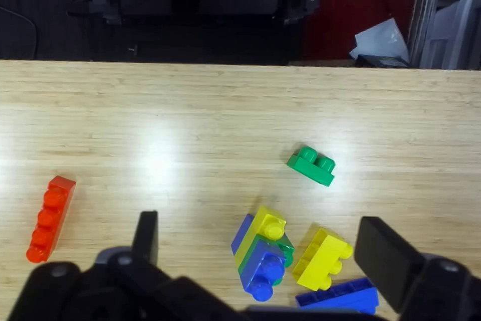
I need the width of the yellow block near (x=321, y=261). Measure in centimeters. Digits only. 6.1
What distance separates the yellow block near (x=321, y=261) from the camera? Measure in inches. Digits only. 22.9
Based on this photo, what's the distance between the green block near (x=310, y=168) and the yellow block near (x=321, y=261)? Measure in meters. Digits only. 0.157
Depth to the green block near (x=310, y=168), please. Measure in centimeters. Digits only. 53.5
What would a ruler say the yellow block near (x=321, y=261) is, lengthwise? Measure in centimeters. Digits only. 9.8
